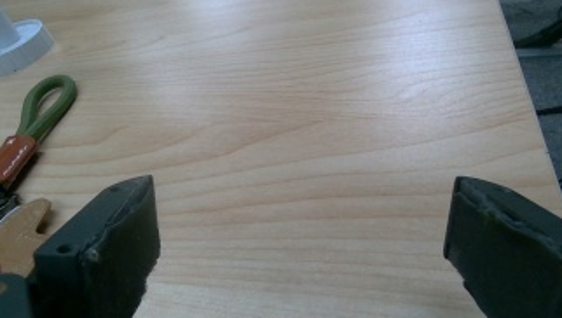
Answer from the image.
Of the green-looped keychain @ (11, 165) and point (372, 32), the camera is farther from point (372, 32).
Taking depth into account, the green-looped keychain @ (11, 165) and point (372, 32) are 0.207 m apart.
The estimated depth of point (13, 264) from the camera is 0.151 m.
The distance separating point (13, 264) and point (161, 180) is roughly 0.068 m.
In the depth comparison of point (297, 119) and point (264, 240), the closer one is point (264, 240).
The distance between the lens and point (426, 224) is 0.132 m.
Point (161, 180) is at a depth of 0.174 m.
